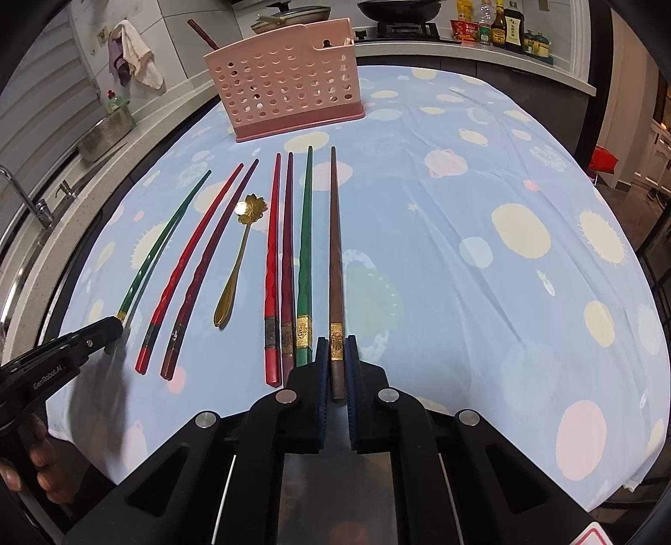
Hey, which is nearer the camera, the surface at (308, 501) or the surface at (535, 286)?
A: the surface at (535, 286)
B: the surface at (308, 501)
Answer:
B
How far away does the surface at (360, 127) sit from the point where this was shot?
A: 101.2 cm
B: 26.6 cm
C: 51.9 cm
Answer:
B
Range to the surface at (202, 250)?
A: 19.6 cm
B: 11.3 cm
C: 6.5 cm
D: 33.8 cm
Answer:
A
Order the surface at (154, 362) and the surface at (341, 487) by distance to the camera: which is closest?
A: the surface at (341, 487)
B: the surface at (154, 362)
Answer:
A
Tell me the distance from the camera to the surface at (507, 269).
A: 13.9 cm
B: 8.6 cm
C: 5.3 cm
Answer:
A
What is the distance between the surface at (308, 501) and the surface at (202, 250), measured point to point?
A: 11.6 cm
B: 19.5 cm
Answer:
B
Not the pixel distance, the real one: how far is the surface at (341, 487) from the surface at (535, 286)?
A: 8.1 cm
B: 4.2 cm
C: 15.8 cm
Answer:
C
